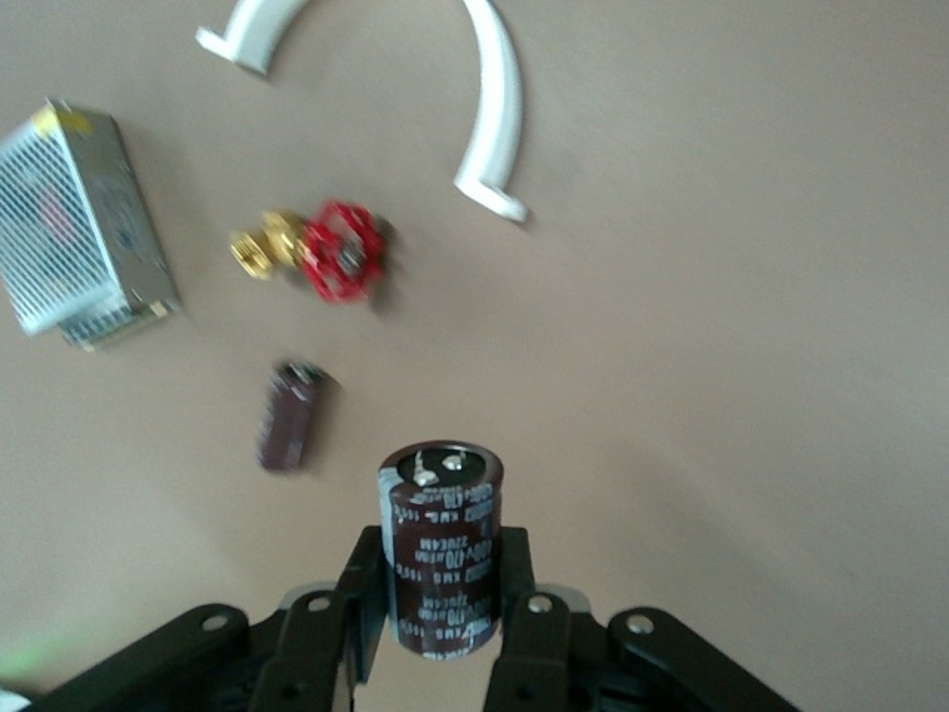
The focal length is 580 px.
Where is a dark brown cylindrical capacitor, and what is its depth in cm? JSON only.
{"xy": [298, 384], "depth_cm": 32.4}
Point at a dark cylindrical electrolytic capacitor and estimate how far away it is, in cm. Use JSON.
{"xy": [439, 488], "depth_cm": 13.1}
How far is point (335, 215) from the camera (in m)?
0.282
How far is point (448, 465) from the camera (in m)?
0.142
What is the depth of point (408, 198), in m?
0.306
